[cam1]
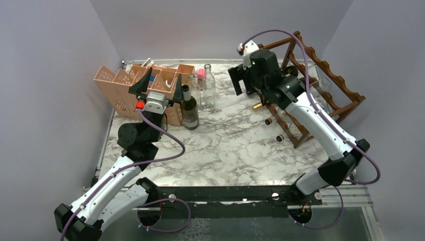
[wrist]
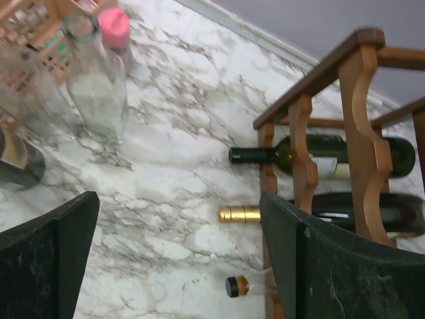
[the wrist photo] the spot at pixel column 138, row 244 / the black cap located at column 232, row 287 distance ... 15 cm.
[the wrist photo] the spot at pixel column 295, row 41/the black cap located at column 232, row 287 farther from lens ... The spot at pixel column 295, row 41.
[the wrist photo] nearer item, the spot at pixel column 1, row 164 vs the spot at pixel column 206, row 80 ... The spot at pixel column 1, row 164.
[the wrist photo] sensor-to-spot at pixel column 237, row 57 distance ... 55 cm.
